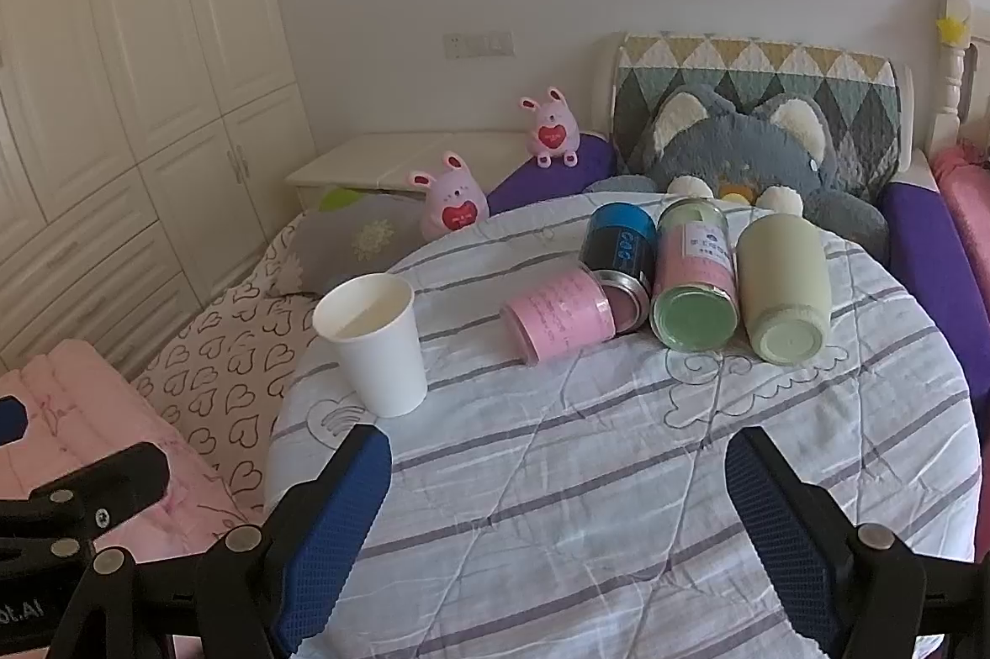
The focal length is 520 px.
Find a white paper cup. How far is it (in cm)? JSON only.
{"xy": [366, 316], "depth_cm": 36.6}
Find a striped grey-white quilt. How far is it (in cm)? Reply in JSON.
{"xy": [558, 604], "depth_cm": 24.3}
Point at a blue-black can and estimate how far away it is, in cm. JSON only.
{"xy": [618, 251], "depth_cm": 40.7}
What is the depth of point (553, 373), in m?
0.39
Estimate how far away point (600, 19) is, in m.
1.25
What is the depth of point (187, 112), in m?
1.44
